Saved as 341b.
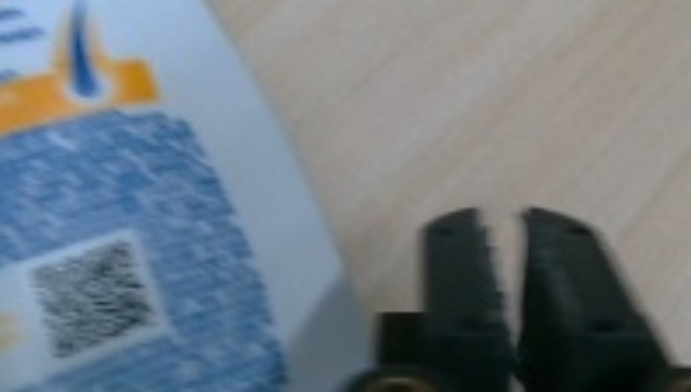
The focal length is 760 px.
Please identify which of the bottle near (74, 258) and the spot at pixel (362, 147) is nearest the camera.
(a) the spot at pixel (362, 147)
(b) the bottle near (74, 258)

b

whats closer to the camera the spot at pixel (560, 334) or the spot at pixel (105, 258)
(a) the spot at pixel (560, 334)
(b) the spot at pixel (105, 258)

a

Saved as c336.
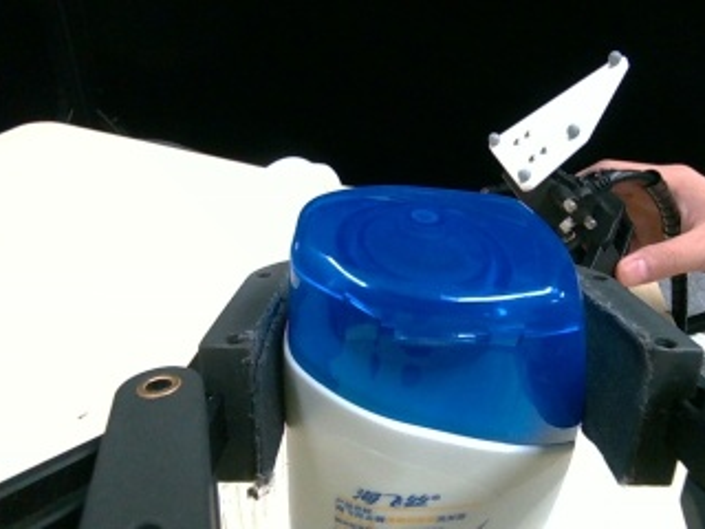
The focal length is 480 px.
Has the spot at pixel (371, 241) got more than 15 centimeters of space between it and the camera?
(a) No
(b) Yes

a

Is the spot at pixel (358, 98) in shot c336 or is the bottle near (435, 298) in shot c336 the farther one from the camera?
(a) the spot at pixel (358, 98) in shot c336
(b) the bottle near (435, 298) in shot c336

a

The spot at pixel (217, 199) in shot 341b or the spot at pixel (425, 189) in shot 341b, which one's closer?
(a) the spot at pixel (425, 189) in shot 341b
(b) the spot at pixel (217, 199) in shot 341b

b

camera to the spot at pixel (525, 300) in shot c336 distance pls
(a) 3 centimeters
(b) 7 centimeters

b

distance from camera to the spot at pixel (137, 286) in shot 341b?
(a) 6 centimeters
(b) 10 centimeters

b

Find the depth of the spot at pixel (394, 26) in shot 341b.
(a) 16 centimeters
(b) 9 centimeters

a

